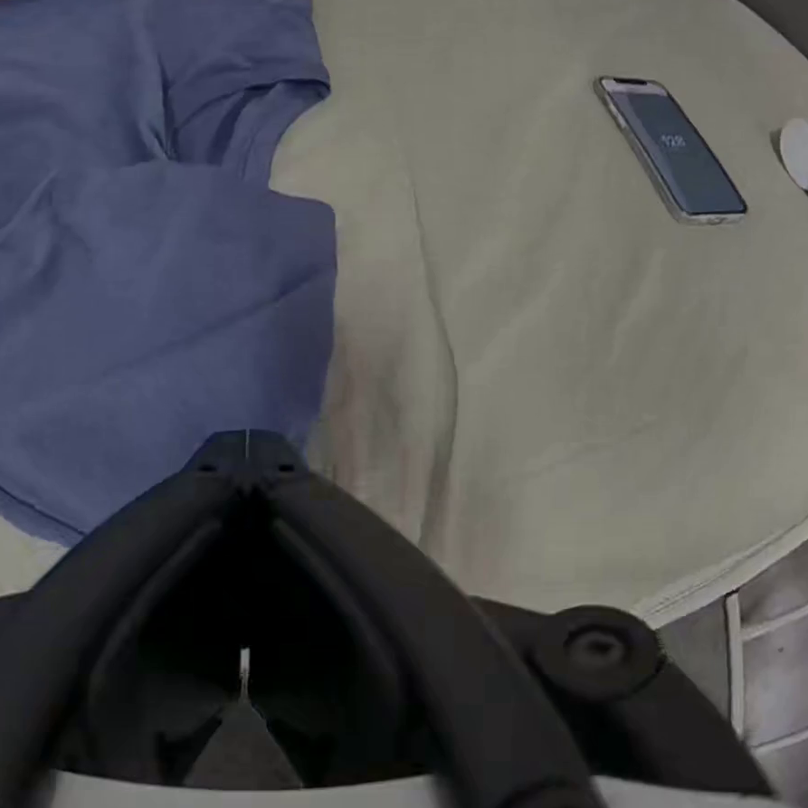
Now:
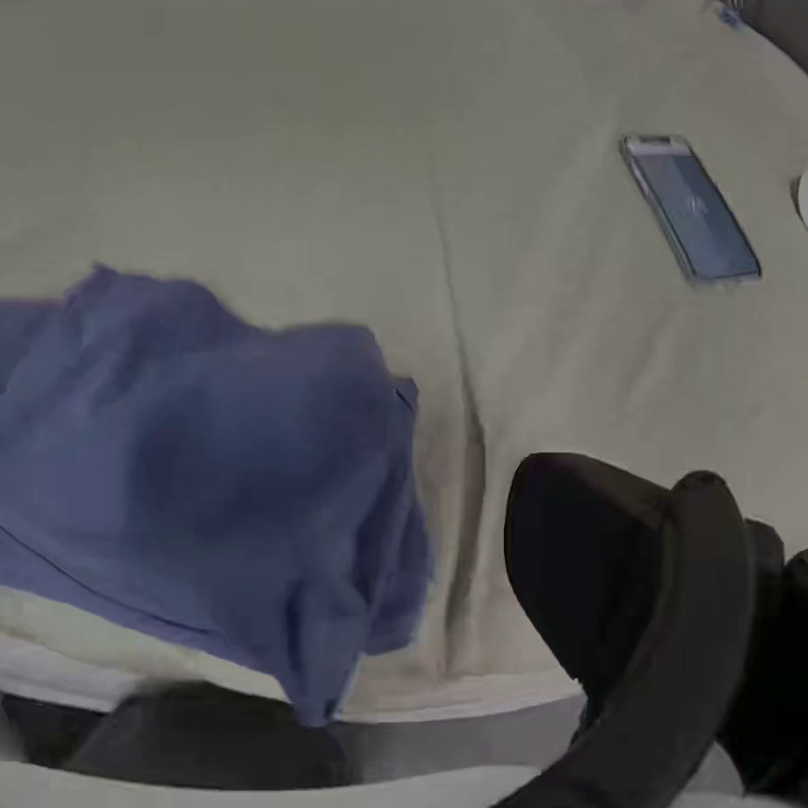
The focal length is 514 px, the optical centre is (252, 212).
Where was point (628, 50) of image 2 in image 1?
[602, 4]
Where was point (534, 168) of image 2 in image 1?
[504, 101]
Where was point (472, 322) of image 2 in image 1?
[440, 244]
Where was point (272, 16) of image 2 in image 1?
out of view
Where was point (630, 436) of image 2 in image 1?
[620, 370]
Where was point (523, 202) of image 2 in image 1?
[493, 131]
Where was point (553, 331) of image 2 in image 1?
[529, 256]
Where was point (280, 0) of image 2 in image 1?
out of view
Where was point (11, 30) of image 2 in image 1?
out of view
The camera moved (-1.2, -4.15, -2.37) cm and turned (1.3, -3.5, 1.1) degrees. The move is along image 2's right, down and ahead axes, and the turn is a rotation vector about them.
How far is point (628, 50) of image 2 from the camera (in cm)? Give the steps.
Same point in image 1: (602, 4)
Lens distortion: too large to triangulate
Depth ≈ 42.6 cm
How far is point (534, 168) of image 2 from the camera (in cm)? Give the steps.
Same point in image 1: (504, 101)
Lens distortion: too large to triangulate
Depth ≈ 34.1 cm
